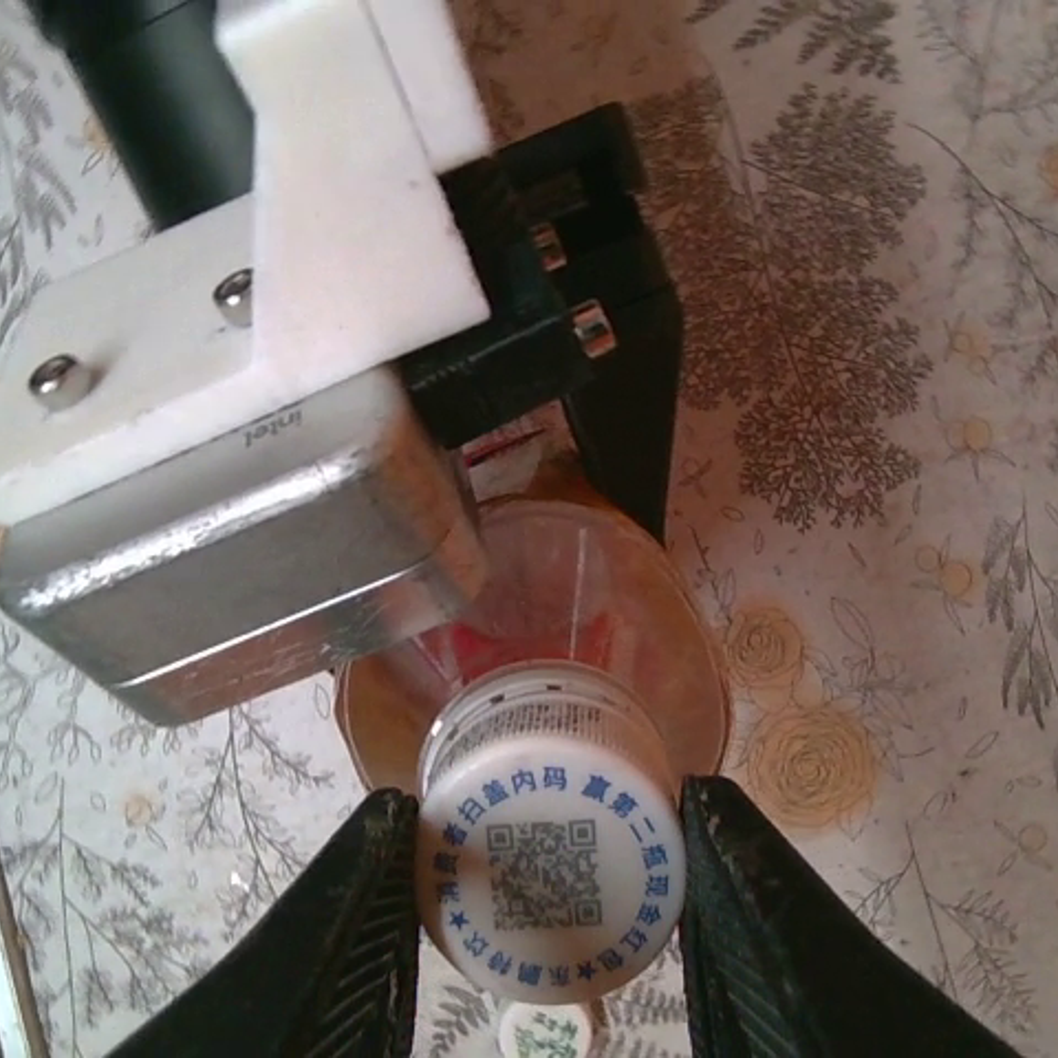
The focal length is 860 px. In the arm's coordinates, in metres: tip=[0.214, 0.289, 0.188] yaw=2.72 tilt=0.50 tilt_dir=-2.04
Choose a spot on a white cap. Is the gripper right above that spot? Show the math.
White cap: pixel (552, 858)
Spot straight below the gripper: (545, 824)
Error right in the picture ≈ 0.000 m
Error up in the picture ≈ -0.001 m
Picture right, in the arm's axes = (cos(yaw), sin(yaw)) = (cos(2.72), sin(2.72)) = (-0.912, 0.409)
Picture up, in the arm's axes = (-sin(yaw), cos(yaw)) = (-0.409, -0.912)
Move = error right * picture right + error up * picture up = 0.000 * (-0.912, 0.409) + (-0.001) * (-0.409, -0.912) = (0.000, 0.001) m
New position = tip + move = (0.214, 0.289) + (0.000, 0.001) = (0.214, 0.290) m
Distance to move = sqrt(0.000^2 + 0.001^2) = 0.001 m
Lined up (within 0.02 m)? 0.001 < 0.02, so yes
